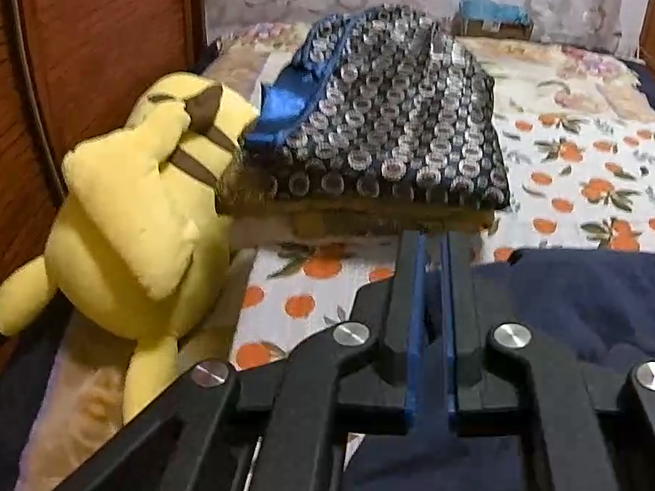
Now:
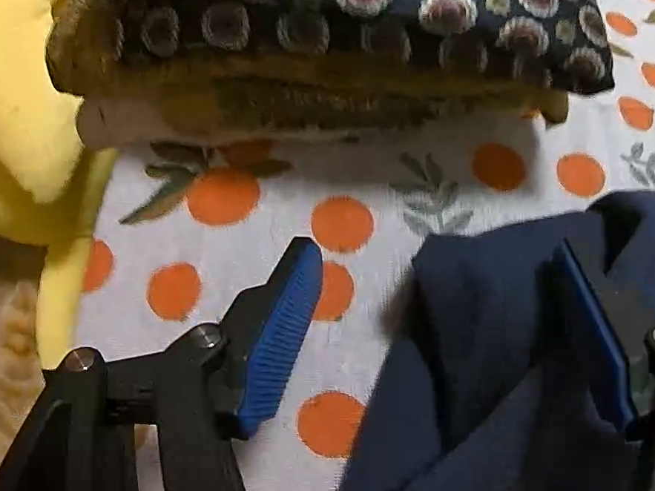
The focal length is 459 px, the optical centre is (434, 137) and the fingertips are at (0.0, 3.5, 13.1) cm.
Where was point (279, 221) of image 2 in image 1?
[353, 278]
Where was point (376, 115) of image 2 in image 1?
[398, 228]
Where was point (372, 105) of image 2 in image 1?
[396, 222]
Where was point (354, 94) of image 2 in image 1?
[388, 217]
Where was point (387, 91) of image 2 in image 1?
[402, 215]
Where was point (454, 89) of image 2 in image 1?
[433, 214]
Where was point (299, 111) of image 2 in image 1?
[362, 226]
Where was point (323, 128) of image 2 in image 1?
[373, 235]
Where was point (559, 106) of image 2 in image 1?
[489, 220]
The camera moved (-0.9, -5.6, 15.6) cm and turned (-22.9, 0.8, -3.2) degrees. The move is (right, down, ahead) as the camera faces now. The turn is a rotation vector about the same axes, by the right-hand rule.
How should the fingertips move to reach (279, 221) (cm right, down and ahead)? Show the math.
Match in image 1: (353, 278)
Lens distortion: small
Corrected for the turn = (353, 278) rotated by (22.9, -0.8, 3.2) degrees = (347, 86)
Disparity in y = 86 − 221 = -135 px
Pixels from centre = 86 − 137 = -51 px
Depth = (focal length × move down − pixels from centre × move ahead) ÷ disparity = (459 × (-5.6) − (-51) × 15.6) ÷ (-135) = (-2570.4 − (-795.6)) ÷ (-135) = -1774.8 ÷ (-135) = 13.1 cm
Right of the camera ≈ -4.7 cm
Down from the camera ≈ 2.5 cm
From the fingertips = (right, down, depth) − fingertips = (-4.7, 2.5, 13.1) − (0.0, 3.5, 13.1) = (-4.7, -1.0, 0.0) cm
Between the fingers? maybe
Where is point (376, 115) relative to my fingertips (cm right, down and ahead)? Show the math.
Match in image 1: (398, 228)
Lens distortion: small
Corrected for the turn = (398, 228) rotated by (22.9, -0.8, 3.2) degrees = (392, 40)
Disparity in y = 40 − 115 = -75 px
Pixels from centre = 40 − 137 = -97 px
Depth = (focal length × move down − pixels from centre × move ahead) ÷ disparity = (459 × (-5.6) − (-97) × 15.6) ÷ (-75) = (-2570.4 − (-1513.2)) ÷ (-75) = -1057.2 ÷ (-75) = 14.1 cm
Right of the camera = (x − centre x) × depth ÷ focal length = (376 − 434) × 14.1 ÷ 459 = -1.8 cm
Down from the camera = (y − centre y) × depth ÷ focal length = (115 − 137) × 14.1 ÷ 459 = -0.7 cm
From the fingertips = (right, down, depth) − fingertips = (-1.8, -0.7, 14.1) − (0.0, 3.5, 13.1) = (-1.8, -4.2, 1.0) cm
Between the fingers? no
